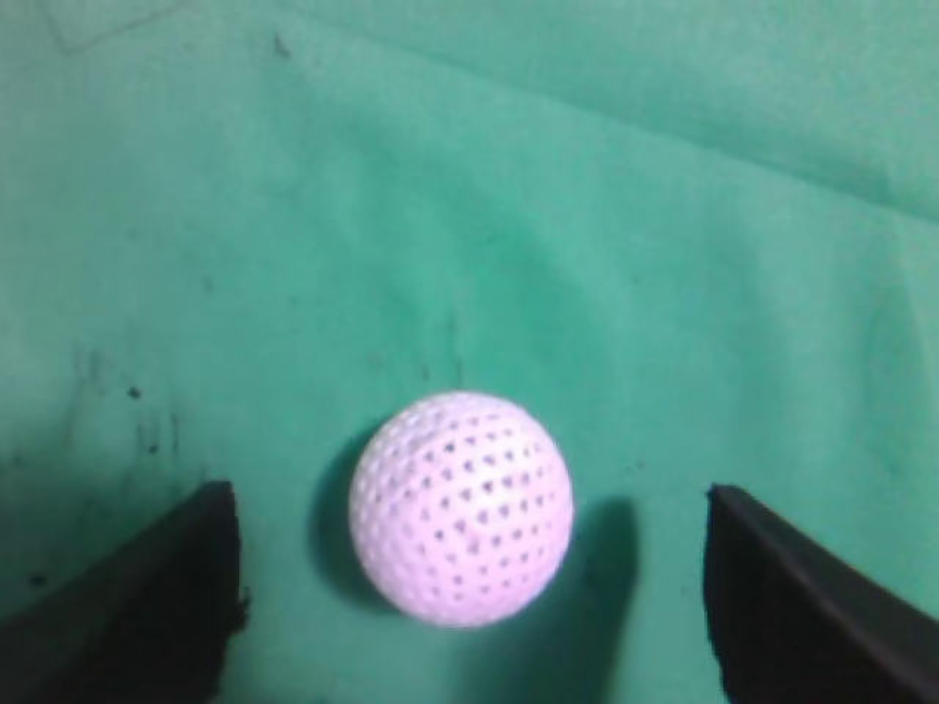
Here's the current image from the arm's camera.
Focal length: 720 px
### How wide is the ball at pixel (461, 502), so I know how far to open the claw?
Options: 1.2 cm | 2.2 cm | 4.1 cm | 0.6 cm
4.1 cm

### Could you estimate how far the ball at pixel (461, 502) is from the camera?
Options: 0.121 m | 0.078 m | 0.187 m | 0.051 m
0.121 m

